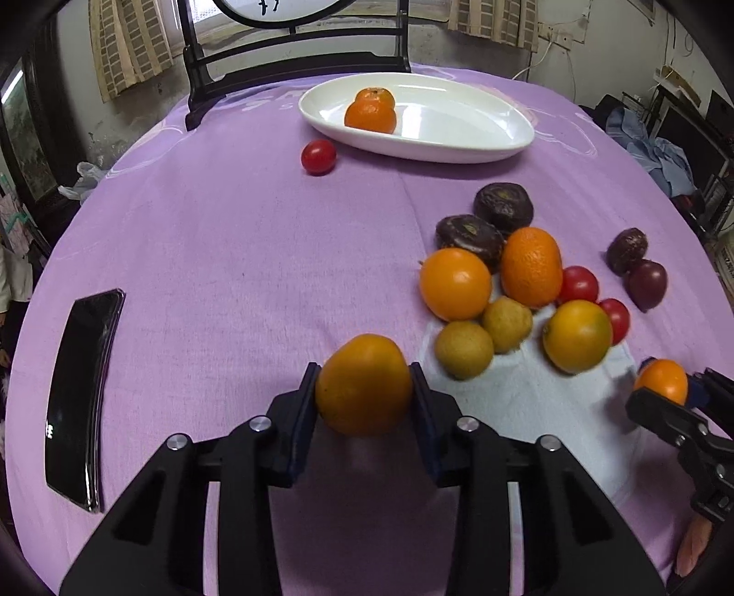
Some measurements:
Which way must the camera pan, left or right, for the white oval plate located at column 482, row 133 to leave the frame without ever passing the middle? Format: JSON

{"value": "left"}

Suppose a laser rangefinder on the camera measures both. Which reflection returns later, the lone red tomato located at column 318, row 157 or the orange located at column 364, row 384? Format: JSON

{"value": "the lone red tomato"}

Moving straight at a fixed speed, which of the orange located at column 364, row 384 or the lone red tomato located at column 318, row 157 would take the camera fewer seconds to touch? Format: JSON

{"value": "the orange"}

